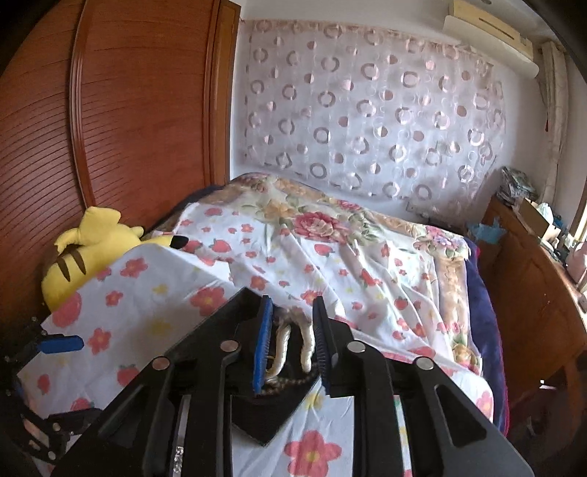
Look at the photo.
<question>Compute the depth of the point at (318, 224) in camera coordinates. Answer in centimeters. Tell me briefly.</question>
<answer>Approximately 101.9 centimetres.</answer>
<question>What's the depth to the point at (242, 279) in centimeters? Tell me briefly.</question>
<answer>That's 60.3 centimetres.</answer>
<question>closest to cam between the point at (389, 331) and the point at (199, 297)? Tell me briefly.</question>
<answer>the point at (199, 297)</answer>
<question>What is the depth value of the point at (470, 291) in centimeters? Tell me briefly.</question>
<answer>73.0 centimetres or so.</answer>
<question>Estimate the real-world distance between the point at (273, 437) and the point at (318, 224). Answer in centimeters. Tell me briefly.</question>
<answer>Somewhere around 93.5 centimetres.</answer>
<question>In this picture, how far from the camera is the point at (273, 437) in centimeters? Tell me briefly.</question>
<answer>It's roughly 12.8 centimetres from the lens.</answer>
